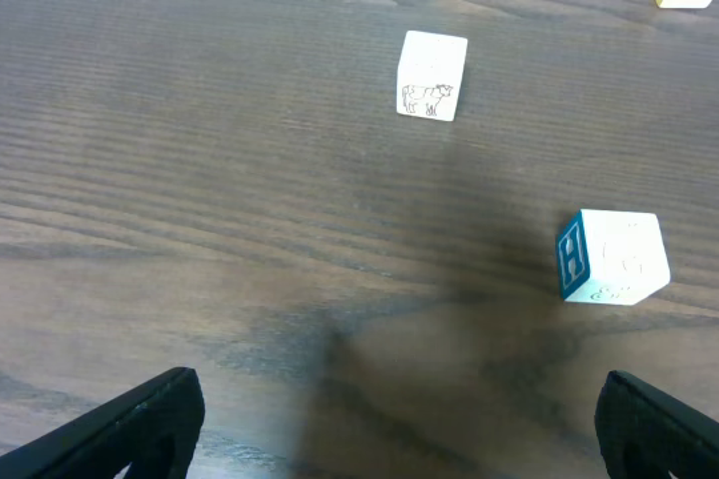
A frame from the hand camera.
Going by the picture, should the cube located at (610, 248) be shifted right or left to make it less off-centre? -> Left
If fog creeps into the image from the bottom edge, which of the cube located at (610, 248) or the cow drawing is swallowed first? -> The cube
Which side of the cube located at (610, 248) do I nudge, right or left, so it ends up farther from the middle of the image? -> Left
